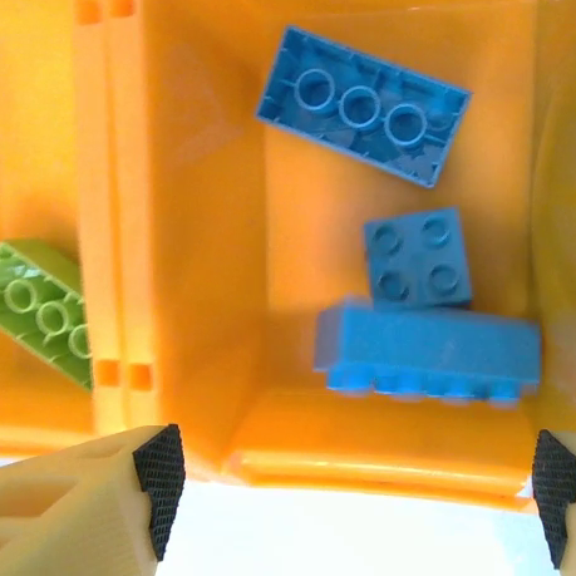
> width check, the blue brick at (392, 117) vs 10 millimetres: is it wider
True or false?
true
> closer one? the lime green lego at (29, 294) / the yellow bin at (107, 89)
the yellow bin
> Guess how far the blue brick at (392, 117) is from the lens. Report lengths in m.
0.154 metres
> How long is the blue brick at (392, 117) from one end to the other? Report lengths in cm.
6.2 centimetres
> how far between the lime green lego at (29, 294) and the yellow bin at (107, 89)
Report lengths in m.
0.113 metres
